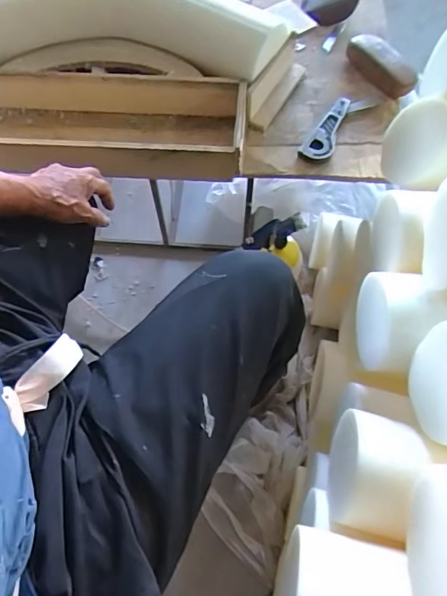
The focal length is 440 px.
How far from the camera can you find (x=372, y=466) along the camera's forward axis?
18.18 inches

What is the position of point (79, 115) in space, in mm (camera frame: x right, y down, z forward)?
(-264, -335, 812)

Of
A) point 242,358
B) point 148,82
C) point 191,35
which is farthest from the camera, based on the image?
point 191,35

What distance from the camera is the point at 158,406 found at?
39.8 centimetres

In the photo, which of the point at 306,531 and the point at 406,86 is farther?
the point at 406,86

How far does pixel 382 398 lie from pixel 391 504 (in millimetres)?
218

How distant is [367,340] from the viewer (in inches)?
23.43

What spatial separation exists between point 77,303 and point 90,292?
0.166 ft

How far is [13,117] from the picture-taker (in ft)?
2.723

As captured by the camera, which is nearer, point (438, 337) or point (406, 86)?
point (438, 337)

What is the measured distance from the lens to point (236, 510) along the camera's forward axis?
2.758 ft

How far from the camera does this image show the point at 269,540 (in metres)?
0.814

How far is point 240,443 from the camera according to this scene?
2.758 ft

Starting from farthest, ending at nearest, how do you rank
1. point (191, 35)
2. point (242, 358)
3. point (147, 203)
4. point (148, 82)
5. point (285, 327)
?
point (147, 203) → point (191, 35) → point (148, 82) → point (285, 327) → point (242, 358)

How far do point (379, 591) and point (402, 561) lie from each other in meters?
0.039

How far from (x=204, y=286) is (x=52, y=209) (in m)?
0.243

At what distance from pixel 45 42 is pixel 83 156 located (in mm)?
273

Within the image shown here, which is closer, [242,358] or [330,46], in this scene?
[242,358]

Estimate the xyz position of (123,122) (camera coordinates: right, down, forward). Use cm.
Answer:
(-18.2, -32.2, 81.1)

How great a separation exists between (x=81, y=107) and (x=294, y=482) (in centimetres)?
80.1

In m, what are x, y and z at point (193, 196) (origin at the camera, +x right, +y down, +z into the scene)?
(-0.078, -0.262, 1.137)

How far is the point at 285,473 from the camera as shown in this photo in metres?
0.813

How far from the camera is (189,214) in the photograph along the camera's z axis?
1184 mm
